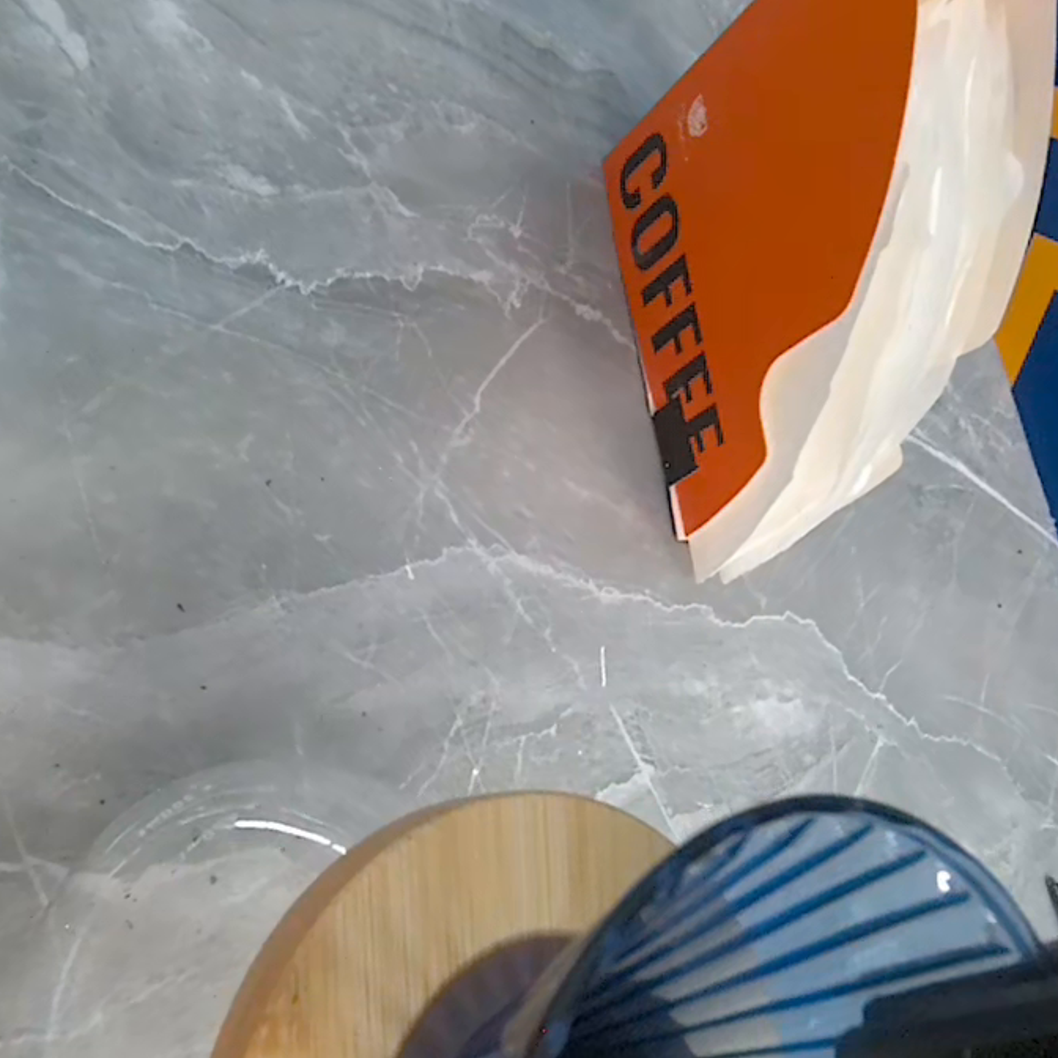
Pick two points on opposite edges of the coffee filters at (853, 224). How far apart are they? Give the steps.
Actual size ~ 11.7 cm
Endpoints: (688, 69), (983, 346)
Size in the image = sqrt((983 - 688)**2 + (346 - 69)**2) = 405 px
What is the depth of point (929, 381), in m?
0.32
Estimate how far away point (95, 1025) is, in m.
0.24
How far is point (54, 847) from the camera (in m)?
0.24
